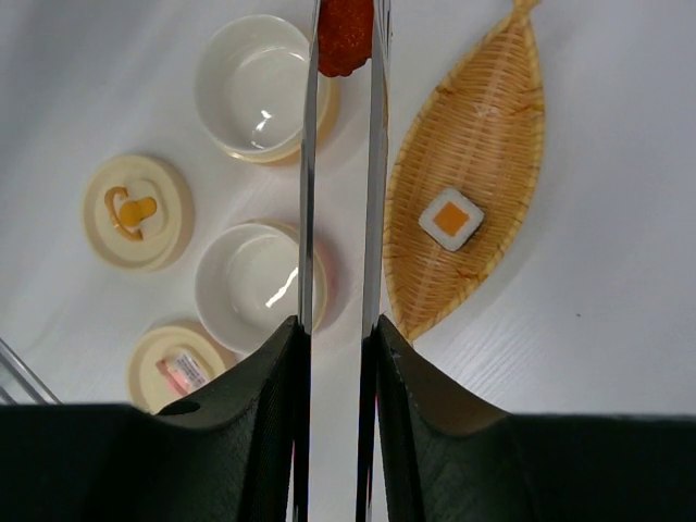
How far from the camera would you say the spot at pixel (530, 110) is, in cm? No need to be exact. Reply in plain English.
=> The range from the camera to the spot at pixel (530, 110) is 32 centimeters.
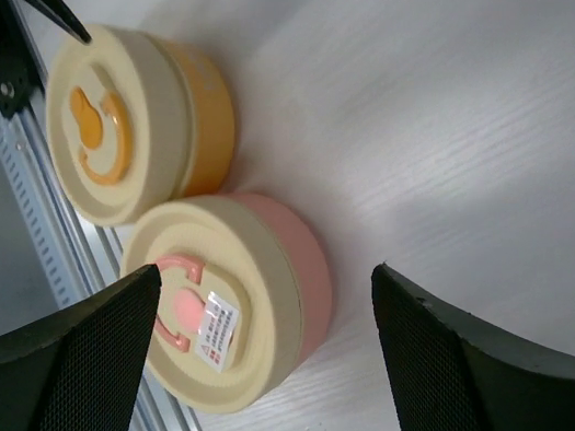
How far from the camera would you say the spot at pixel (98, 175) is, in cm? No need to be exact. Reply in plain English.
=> The range from the camera to the spot at pixel (98, 175) is 25 centimeters.
